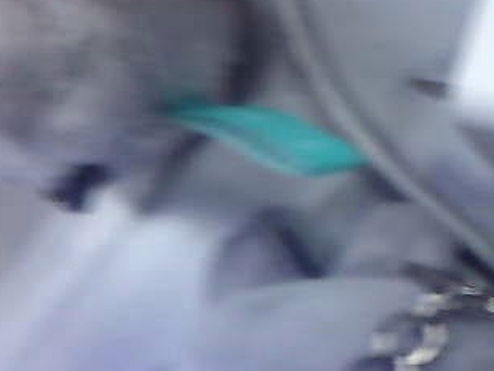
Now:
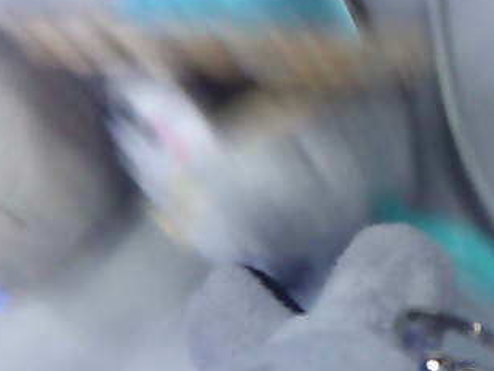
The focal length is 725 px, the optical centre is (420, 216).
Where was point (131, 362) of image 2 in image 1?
out of view
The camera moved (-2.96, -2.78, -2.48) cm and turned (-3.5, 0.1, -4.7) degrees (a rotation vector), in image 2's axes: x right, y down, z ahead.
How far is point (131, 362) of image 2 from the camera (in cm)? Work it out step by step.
Match in image 1: out of view, so can't triangulate
Depth ≈ 18.2 cm
